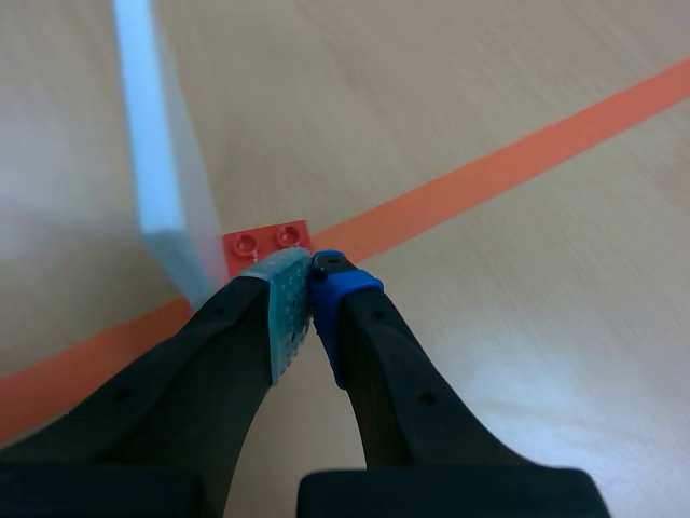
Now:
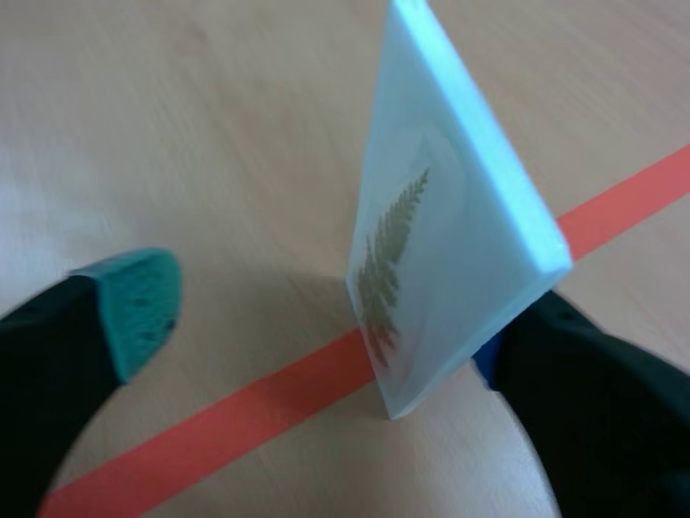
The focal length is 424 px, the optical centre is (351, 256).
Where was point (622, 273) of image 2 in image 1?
[487, 245]
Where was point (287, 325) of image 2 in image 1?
[155, 282]
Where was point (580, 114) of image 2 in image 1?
[480, 84]
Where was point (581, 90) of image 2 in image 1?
[486, 59]
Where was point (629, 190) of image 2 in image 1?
[511, 164]
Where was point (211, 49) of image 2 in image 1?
out of view
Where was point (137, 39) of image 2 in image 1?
out of view
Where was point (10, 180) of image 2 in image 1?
out of view
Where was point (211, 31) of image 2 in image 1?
out of view
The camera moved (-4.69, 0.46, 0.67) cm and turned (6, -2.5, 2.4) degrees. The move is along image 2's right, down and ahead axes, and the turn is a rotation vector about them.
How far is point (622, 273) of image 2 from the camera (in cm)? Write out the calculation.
In image 1: (487, 245)
Lens distortion: small
Corrected for the turn = (487, 245) rotated by (-6, 2.5, -2.4) degrees = (508, 283)
Parallax in x = 508 - 622 = -114 px
Pixels from centre = 508 - 351 = 157 px
Depth = (focal length × move right - pixels from centre × move ahead) / parallax = (424 × (-4.69) - 157 × 0.67) / (-114) = (-1988.56 - 105.19) / (-114) = -2093.75 / (-114) = 18.4 cm
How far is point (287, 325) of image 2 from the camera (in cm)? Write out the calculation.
In image 1: (155, 282)
Lens distortion: small
Corrected for the turn = (155, 282) rotated by (-6, 2.5, -2.4) degrees = (177, 334)
Parallax in x = 177 - 287 = -110 px
Pixels from centre = 177 - 351 = -174 px
Depth = (focal length × move right - pixels from centre × move ahead) / parallax = (424 × (-4.69) - (-174) × 0.67) / (-110) = (-1988.56 - (-116.58)) / (-110) = -1871.98 / (-110) = 17.0 cm
